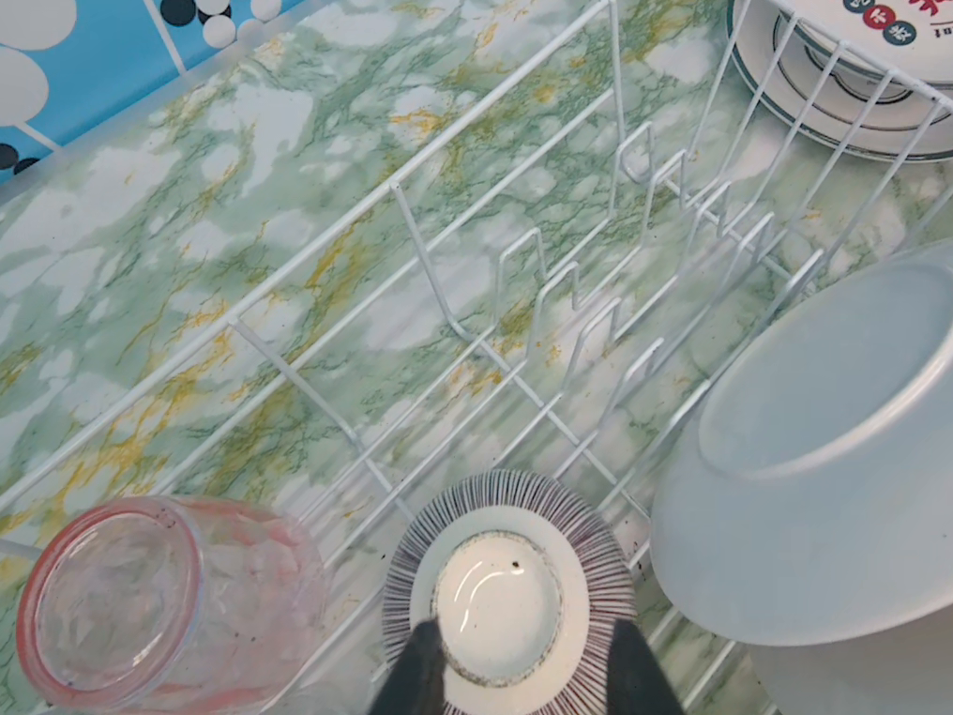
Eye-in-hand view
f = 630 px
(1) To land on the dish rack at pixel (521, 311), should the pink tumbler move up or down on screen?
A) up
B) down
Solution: A) up
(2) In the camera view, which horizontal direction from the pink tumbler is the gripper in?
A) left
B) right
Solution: B) right
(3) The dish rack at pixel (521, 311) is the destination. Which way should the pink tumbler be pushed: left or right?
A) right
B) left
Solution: A) right
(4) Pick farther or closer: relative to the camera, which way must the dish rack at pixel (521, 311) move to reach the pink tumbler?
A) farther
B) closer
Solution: B) closer
